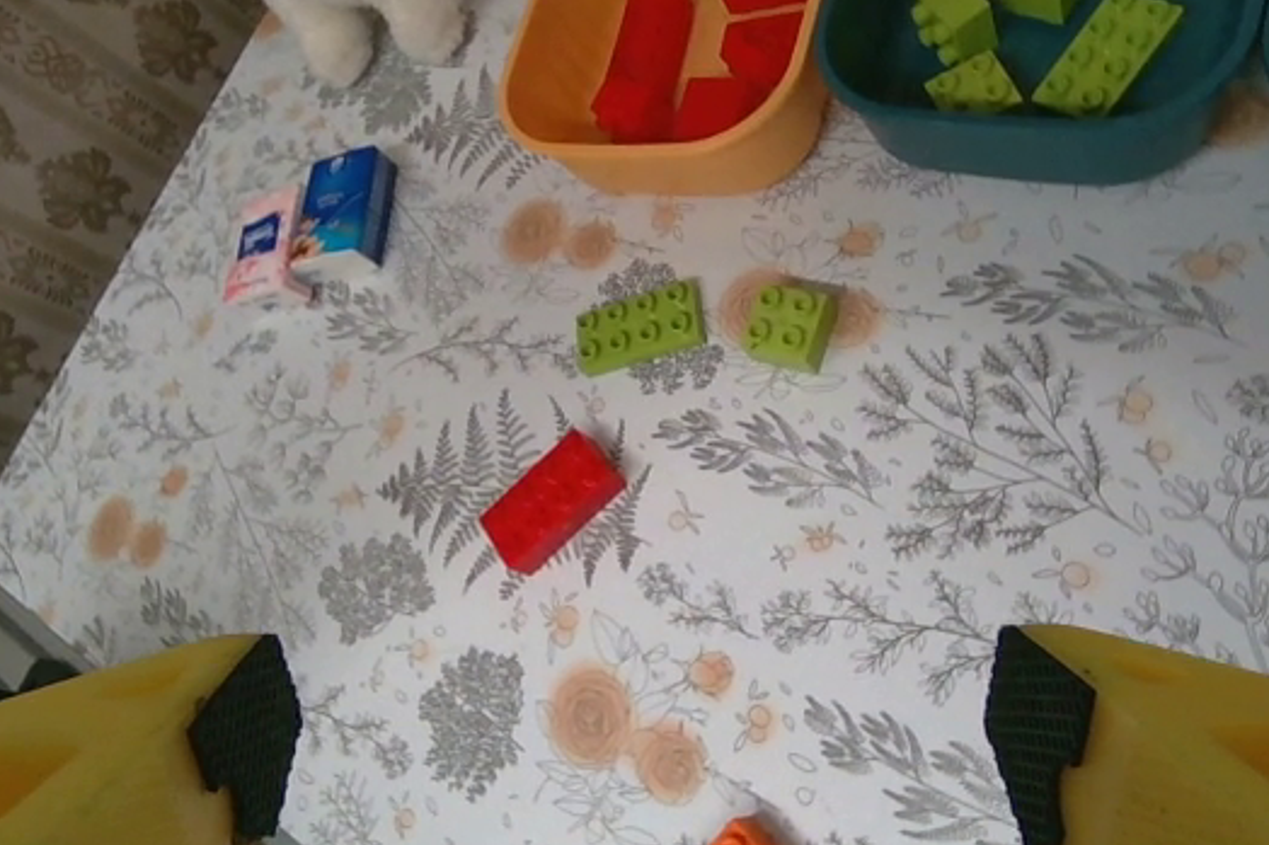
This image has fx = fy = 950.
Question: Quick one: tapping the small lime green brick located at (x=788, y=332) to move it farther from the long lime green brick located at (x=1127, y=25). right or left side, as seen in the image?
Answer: Right

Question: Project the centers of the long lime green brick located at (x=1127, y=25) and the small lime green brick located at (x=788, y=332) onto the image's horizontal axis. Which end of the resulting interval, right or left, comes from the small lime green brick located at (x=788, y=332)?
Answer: Left

